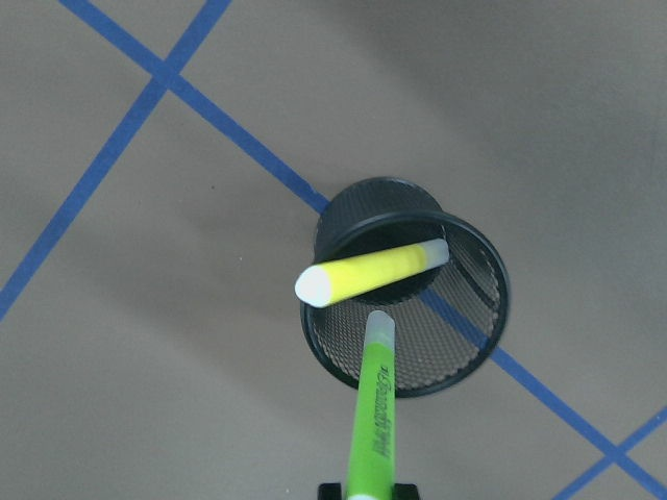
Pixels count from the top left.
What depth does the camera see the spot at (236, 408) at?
It's about 0.34 metres away.

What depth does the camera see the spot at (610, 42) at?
It's about 0.27 metres away.

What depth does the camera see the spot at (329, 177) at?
It's about 0.29 metres away.

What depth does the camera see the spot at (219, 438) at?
It's about 0.34 metres away.

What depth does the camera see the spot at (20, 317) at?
It's about 0.31 metres away.

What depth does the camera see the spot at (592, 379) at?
It's about 0.33 metres away.

